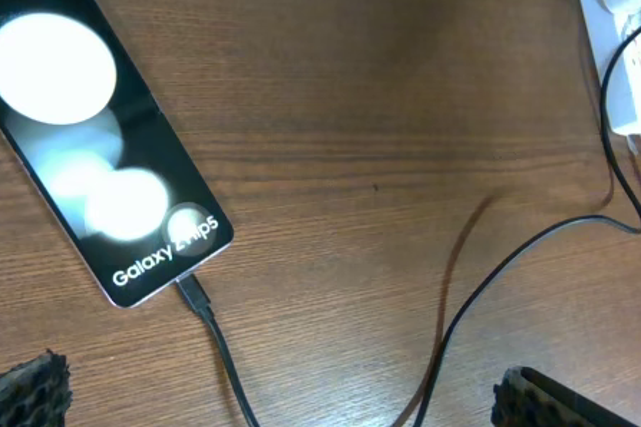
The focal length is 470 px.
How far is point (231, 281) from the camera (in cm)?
25.2
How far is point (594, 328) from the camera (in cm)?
37.1
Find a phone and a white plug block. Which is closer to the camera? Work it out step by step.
Phone: pixel (25, 30), depth: about 22.0 cm
White plug block: pixel (640, 113), depth: about 40.3 cm
Depths: 22.0 < 40.3
Closer: phone
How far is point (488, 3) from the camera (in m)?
0.376
